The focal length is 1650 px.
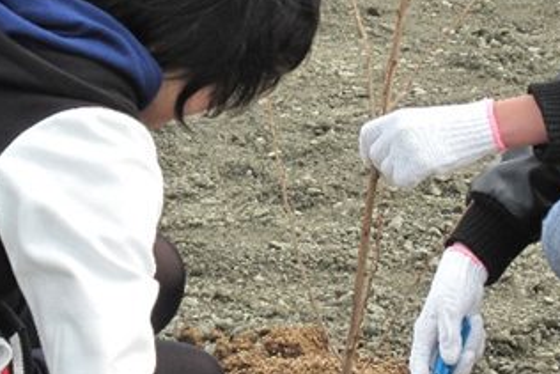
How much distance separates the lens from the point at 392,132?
2.44 meters

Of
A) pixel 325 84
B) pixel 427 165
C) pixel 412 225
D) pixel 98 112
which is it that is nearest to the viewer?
pixel 98 112

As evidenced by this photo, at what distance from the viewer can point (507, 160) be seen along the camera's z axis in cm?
294

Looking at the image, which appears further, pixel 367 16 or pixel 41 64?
pixel 367 16

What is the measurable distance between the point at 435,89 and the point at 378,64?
0.67 ft

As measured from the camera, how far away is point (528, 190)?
9.49ft

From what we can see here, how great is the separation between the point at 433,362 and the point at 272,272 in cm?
77

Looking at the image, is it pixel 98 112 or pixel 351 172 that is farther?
pixel 351 172

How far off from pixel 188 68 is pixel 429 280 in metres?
1.46

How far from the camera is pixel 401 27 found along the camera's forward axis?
2.30 meters

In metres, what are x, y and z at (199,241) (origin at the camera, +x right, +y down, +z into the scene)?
(-0.17, 0.12, 3.60)

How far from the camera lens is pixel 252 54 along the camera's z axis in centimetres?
214

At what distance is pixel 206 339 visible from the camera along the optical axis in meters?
3.26

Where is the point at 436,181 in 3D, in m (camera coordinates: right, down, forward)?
(0.36, -0.01, 3.83)

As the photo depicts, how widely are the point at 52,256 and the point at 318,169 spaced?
204 centimetres

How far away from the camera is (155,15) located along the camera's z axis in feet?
6.87

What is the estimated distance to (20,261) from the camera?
6.33 ft

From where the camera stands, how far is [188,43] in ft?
6.89

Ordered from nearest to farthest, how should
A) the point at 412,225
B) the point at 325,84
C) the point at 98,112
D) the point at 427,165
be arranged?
the point at 98,112, the point at 427,165, the point at 412,225, the point at 325,84

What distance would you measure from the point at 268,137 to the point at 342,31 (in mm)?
748

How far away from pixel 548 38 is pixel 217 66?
8.42 feet

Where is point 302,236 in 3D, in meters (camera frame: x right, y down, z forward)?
(0.05, 0.11, 3.63)
